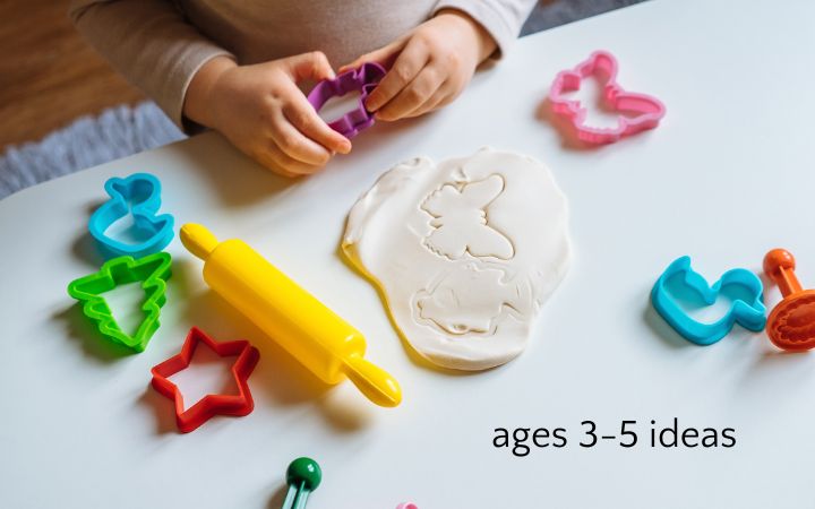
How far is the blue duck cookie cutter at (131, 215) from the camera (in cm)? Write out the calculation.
Opposite edges: (88, 223), (175, 223)
Real span across the view ≈ 7.1 cm
Apparent span = 175 − 88 = 87 px
Focal length ≈ 820 px
Depth = focal length × real span / apparent span = 820 × 7.1 / 87 = 66.9 cm
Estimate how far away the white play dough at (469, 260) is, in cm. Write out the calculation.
Opposite edges: (340, 252), (570, 252)
Real span across the view ≈ 17.3 cm
Apparent span = 570 − 340 = 230 px
Depth = focal length × real span / apparent span = 820 × 17.3 / 230 = 61.7 cm
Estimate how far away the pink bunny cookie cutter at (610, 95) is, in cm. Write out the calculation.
Opposite edges: (570, 145), (652, 96)
Real span across the view ≈ 8.3 cm
Apparent span = √((652 − 570)² + (145 − 96)²) = 96 px
Depth = focal length × real span / apparent span = 820 × 8.3 / 96 = 70.9 cm
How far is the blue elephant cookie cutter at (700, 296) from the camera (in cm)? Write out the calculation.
Opposite edges: (651, 303), (764, 304)
Real span across the view ≈ 7.8 cm
Apparent span = √((764 − 651)² + (304 − 303)²) = 113 px
Depth = focal length × real span / apparent span = 820 × 7.8 / 113 = 56.6 cm
